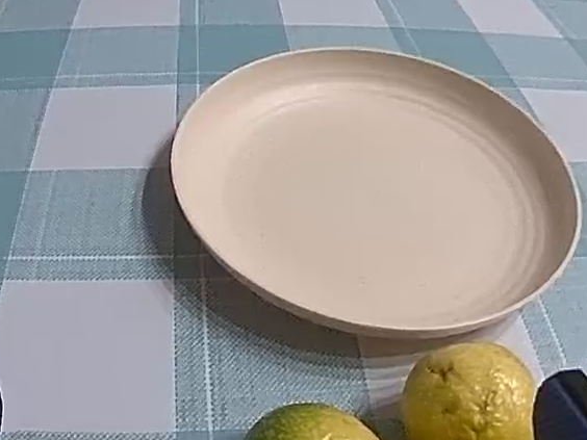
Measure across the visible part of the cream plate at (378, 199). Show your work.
True size ≈ 21.0 cm
Edges: (171, 140), (575, 245)
Size in the image = √((575 - 171)² + (245 - 140)²) = 417 px
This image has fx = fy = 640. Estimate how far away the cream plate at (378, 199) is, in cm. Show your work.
Distance = focal length · true size / size in the image = 640 · 21.0 / 417 = 32.2 cm
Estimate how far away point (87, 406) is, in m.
0.236
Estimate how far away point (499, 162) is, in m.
0.353
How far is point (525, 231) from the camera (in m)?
0.319
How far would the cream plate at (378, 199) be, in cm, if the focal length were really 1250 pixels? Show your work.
Distance = focal length · true size / size in the image = 1250 · 21.0 / 417 = 62.9 cm
